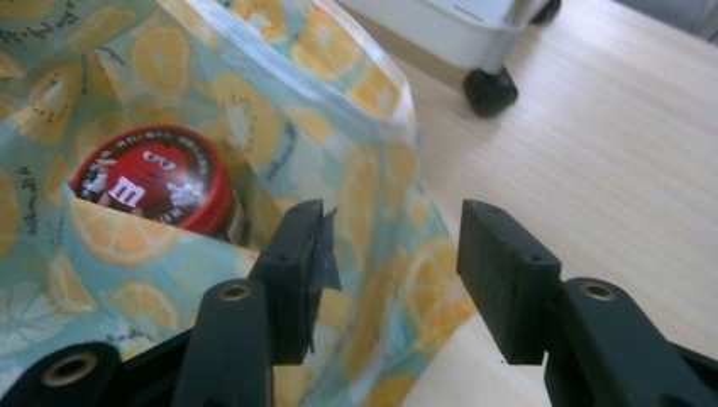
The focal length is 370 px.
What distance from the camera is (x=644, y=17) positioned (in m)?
0.373

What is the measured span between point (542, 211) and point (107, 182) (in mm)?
256

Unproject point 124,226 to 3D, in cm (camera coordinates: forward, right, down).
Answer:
(15.2, -9.7, 1.0)

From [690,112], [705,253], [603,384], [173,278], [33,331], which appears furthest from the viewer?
[690,112]

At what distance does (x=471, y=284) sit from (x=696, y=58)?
414 mm

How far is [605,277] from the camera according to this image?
0.232m

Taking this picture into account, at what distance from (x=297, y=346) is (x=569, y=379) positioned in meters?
0.050

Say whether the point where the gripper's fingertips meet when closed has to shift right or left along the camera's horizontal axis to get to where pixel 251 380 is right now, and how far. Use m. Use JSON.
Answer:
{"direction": "left", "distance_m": 0.023}

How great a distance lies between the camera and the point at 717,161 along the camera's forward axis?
11.17 inches

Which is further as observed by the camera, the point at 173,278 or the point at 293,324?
the point at 173,278

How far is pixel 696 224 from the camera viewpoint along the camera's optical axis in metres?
0.255

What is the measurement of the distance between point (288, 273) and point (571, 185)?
0.259 meters

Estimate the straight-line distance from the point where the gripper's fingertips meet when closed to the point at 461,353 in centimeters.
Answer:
13.3

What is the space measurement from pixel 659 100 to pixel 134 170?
39.6cm

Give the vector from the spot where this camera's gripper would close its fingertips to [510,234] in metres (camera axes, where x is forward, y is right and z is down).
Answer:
(-0.031, 0.025, 0.000)

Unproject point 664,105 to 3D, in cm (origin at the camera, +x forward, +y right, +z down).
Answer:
(31.2, 26.1, -8.3)

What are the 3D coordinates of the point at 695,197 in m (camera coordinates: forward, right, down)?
(0.266, 0.246, -0.004)

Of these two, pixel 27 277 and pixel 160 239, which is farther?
pixel 27 277

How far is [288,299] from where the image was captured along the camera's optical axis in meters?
0.071

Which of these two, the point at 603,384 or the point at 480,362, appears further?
the point at 480,362

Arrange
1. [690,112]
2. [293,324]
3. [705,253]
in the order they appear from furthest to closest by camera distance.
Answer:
[690,112] → [705,253] → [293,324]

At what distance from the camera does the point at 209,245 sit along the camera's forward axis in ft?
0.481

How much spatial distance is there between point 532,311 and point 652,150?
11.72 inches

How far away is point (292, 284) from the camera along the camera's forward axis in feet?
0.232

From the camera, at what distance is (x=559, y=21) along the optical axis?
363 millimetres

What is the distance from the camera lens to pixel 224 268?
0.143m

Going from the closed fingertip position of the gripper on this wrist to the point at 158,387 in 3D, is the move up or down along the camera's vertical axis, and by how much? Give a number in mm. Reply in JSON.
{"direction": "down", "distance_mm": 23}
